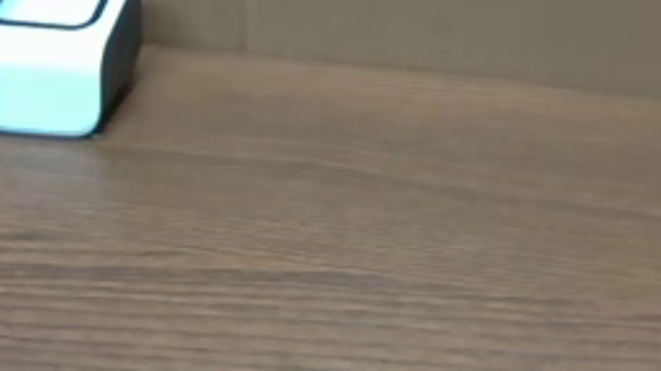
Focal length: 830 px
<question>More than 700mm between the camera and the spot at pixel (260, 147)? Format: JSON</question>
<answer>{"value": false}</answer>
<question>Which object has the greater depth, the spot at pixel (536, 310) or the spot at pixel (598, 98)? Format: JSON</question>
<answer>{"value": "spot at pixel (598, 98)"}</answer>
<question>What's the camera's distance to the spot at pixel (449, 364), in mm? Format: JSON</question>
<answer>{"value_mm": 366}</answer>
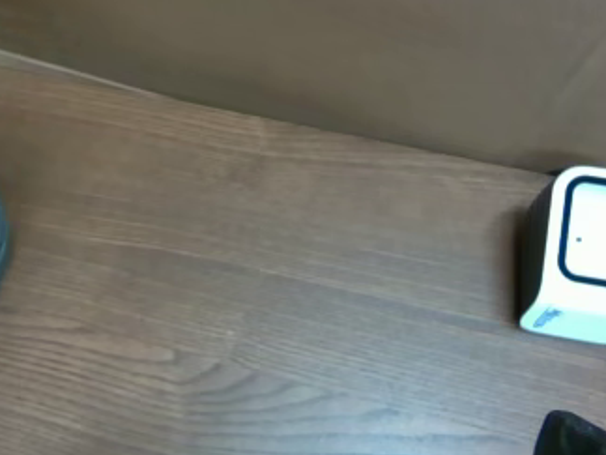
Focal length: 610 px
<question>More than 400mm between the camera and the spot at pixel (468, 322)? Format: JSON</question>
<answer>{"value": true}</answer>
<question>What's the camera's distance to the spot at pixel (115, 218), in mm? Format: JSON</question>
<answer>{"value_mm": 554}</answer>
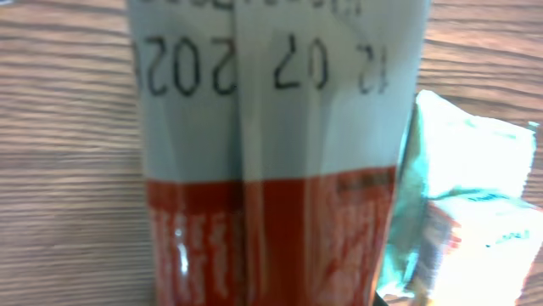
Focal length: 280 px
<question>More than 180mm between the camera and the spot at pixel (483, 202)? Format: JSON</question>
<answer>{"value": false}</answer>
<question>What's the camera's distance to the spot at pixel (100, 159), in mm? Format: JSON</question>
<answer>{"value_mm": 140}</answer>
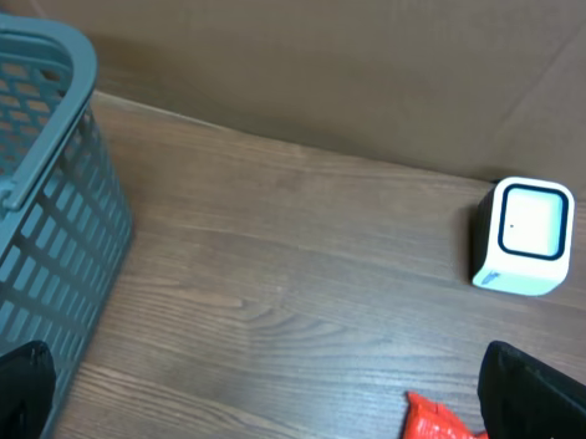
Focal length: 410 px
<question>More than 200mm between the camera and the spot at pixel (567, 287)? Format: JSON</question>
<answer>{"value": true}</answer>
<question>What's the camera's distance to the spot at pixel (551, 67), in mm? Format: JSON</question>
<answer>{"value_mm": 432}</answer>
